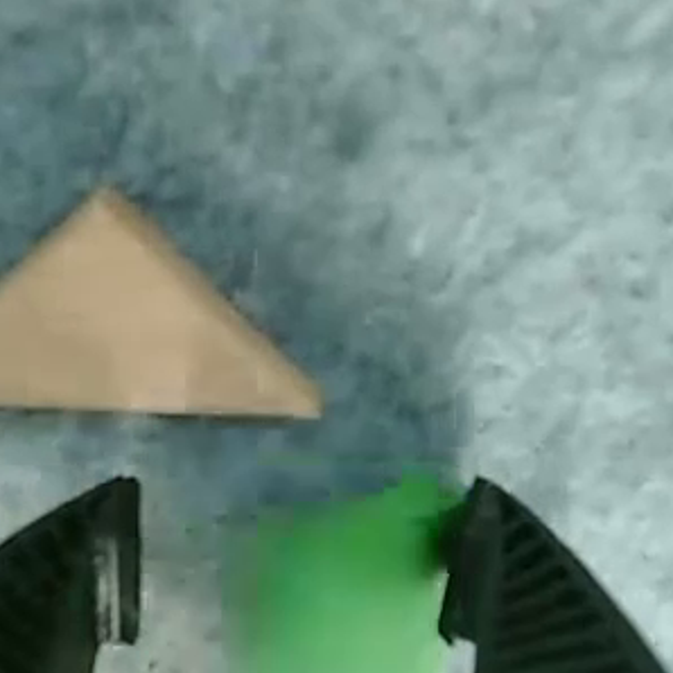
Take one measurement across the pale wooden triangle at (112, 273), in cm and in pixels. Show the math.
True span ~ 2.4 cm
Edges: (107, 410), (116, 196)
Span in pixels = sqrt((116 - 107)**2 + (410 - 196)**2) = 214 px
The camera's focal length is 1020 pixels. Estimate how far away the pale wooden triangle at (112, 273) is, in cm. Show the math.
Distance from the camera = focal length * true span / span in pixels = 1020 * 2.4 / 214 = 11.4 cm
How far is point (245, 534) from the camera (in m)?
0.129
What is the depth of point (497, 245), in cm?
11.3
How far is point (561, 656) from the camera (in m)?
0.092
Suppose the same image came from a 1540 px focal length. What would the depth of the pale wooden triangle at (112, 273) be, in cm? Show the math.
Distance from the camera = focal length * true span / span in pixels = 1540 * 2.4 / 214 = 17.3 cm
